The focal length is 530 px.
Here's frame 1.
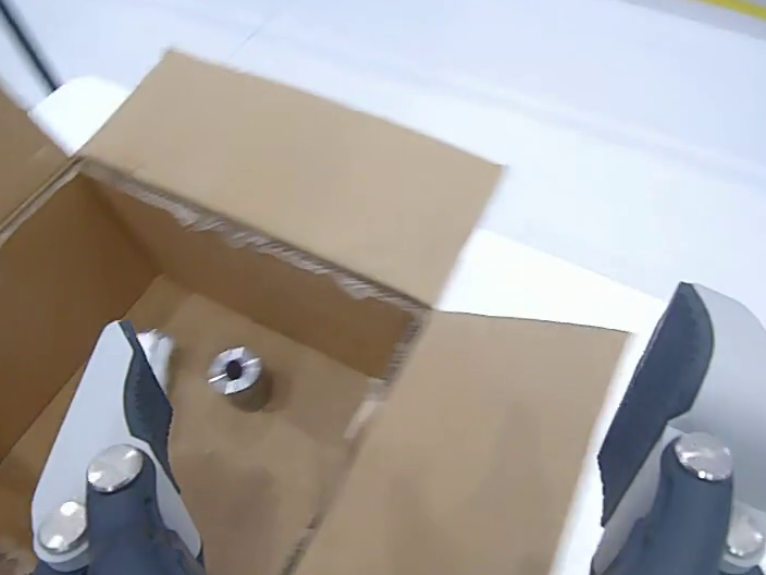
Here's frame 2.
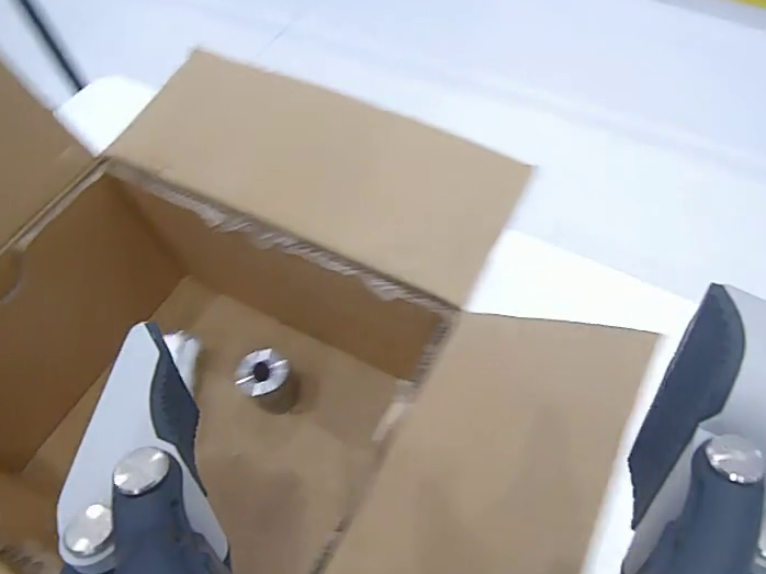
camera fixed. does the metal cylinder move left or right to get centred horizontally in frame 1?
right

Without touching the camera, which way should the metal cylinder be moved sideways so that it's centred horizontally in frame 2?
right

